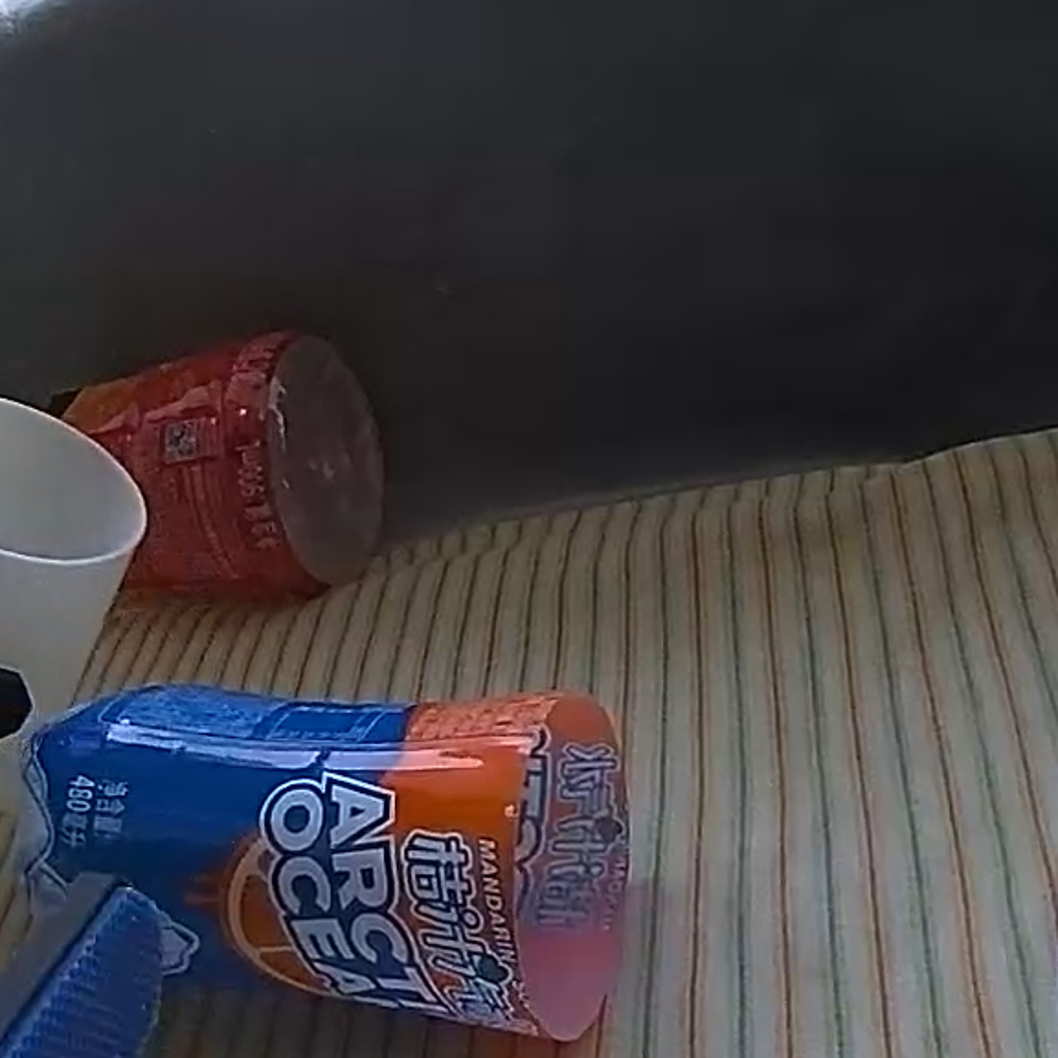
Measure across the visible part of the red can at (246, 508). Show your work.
Physical size: about 7.7 cm
Endpoints: (197, 355), (275, 598)
Size in pixels = sqrt((275 - 197)^2 + (598 - 355)^2) = 255 px
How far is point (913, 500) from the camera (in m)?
0.29
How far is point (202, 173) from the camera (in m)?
0.32
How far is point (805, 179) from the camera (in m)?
0.31
